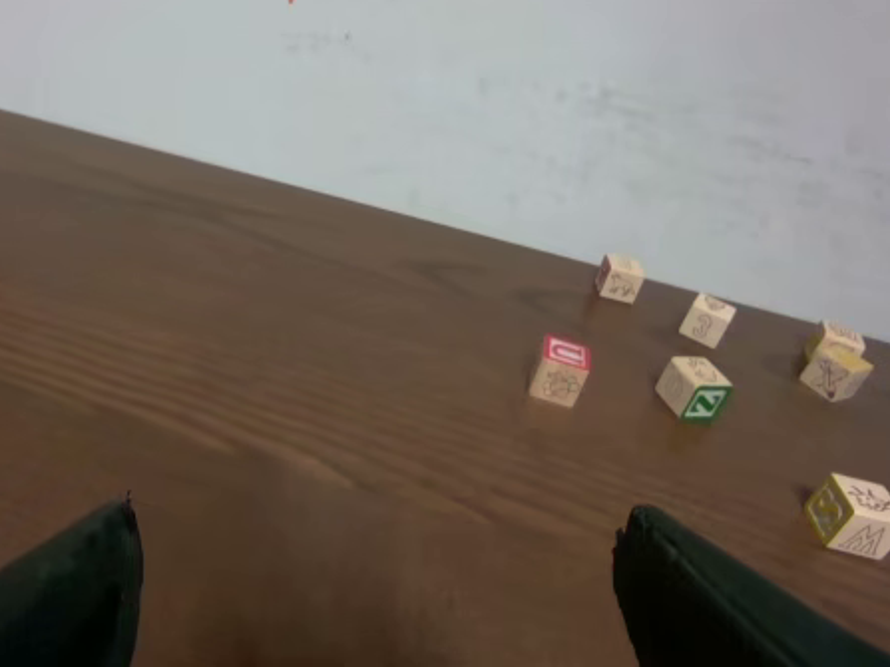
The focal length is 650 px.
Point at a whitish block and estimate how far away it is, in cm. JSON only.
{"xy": [560, 377], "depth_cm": 40.8}
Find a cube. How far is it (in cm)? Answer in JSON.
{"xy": [857, 516], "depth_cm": 33.8}
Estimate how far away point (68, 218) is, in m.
0.496
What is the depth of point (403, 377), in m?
0.411
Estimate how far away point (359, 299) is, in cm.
48.1
